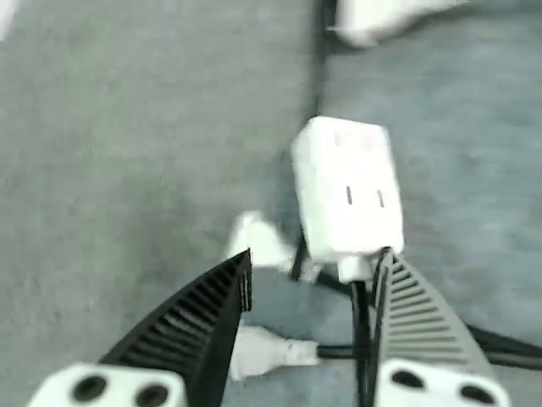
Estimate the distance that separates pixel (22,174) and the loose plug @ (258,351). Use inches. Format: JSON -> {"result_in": 7.4}
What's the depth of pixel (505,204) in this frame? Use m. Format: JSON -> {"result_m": 0.132}
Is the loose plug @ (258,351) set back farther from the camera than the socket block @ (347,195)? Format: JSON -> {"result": true}
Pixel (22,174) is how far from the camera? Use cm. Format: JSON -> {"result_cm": 24.1}
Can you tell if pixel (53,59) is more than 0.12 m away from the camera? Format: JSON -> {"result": true}
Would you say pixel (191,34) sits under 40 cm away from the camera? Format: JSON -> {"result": true}
